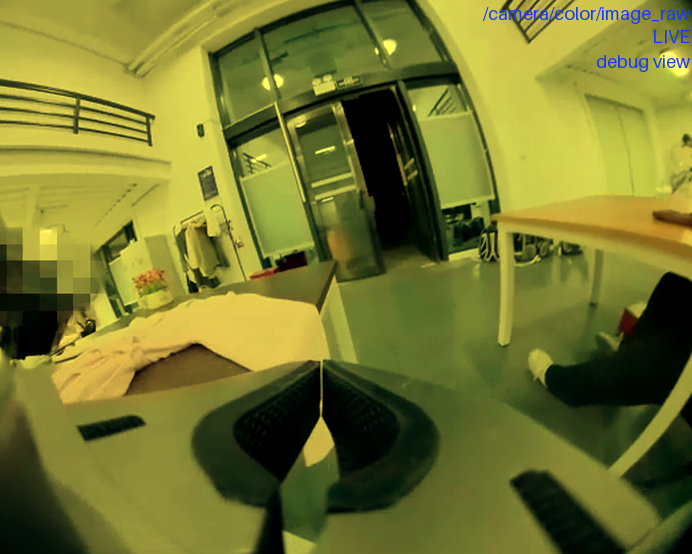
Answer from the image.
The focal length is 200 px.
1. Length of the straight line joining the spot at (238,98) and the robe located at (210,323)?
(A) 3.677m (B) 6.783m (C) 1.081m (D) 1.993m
A
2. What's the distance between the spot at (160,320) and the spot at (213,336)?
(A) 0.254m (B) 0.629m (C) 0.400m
C
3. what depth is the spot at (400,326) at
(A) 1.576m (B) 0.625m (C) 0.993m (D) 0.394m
A
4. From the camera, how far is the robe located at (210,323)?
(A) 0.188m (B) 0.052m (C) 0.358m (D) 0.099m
C
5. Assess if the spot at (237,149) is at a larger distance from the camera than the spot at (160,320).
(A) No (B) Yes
B
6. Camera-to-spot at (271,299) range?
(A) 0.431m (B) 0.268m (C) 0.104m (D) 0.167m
A
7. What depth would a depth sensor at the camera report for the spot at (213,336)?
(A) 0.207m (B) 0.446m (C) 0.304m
C
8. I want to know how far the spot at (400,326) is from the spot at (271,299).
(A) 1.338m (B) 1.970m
A
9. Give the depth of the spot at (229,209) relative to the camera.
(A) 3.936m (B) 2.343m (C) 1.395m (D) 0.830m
B
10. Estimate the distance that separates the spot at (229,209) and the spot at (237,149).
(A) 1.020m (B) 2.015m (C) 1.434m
A
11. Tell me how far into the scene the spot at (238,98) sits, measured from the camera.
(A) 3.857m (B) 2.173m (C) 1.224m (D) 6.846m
B
